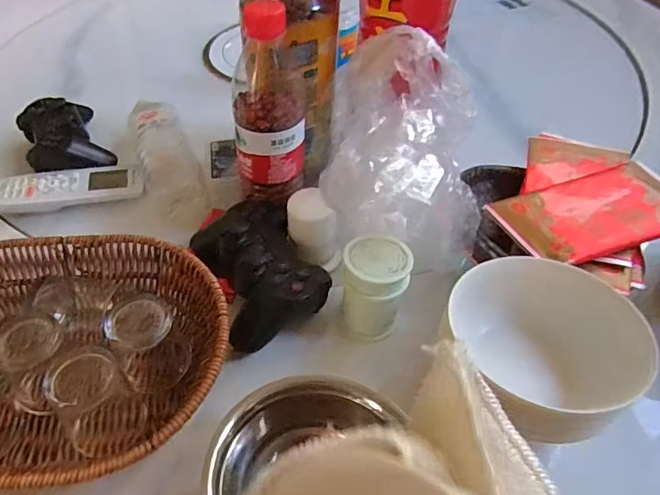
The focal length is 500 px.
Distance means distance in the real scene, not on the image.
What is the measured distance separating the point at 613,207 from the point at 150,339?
355 millimetres

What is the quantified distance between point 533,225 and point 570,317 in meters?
0.08

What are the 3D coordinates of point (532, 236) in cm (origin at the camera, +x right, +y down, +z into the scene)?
(14.6, -0.7, 39.2)

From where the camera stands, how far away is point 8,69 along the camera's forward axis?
757 millimetres

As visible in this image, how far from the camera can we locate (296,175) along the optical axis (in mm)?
463

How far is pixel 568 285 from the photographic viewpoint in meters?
0.35

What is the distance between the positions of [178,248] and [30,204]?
0.24 m

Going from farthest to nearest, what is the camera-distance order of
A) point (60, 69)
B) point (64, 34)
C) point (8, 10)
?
point (8, 10) → point (64, 34) → point (60, 69)

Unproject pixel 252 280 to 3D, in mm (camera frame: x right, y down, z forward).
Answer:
(-64, 27, 398)

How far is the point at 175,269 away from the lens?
389mm

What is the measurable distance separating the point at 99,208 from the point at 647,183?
20.08 inches

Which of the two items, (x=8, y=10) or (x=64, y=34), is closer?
(x=64, y=34)

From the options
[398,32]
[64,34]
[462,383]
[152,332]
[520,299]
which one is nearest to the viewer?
[462,383]

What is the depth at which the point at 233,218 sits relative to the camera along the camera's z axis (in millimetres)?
447

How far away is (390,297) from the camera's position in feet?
1.23

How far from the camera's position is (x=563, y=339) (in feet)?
1.14

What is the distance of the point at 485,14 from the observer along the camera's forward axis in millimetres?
894

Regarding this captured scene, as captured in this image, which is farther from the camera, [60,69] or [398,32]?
[60,69]

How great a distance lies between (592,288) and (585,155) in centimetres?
17.4

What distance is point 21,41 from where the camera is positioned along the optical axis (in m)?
0.84

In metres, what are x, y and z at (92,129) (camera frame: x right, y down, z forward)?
(-0.324, -0.161, 0.646)

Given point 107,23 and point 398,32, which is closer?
point 398,32

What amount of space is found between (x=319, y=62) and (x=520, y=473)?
1.235 feet
